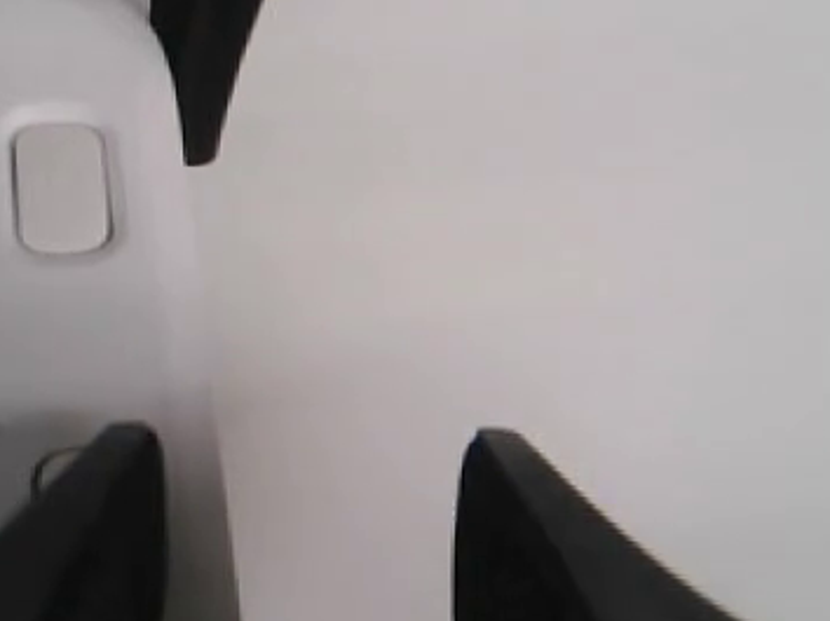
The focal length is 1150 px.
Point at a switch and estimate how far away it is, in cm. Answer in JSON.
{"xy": [59, 158], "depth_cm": 14.5}
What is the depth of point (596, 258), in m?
0.188
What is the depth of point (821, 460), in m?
0.183
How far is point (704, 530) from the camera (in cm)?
17.5
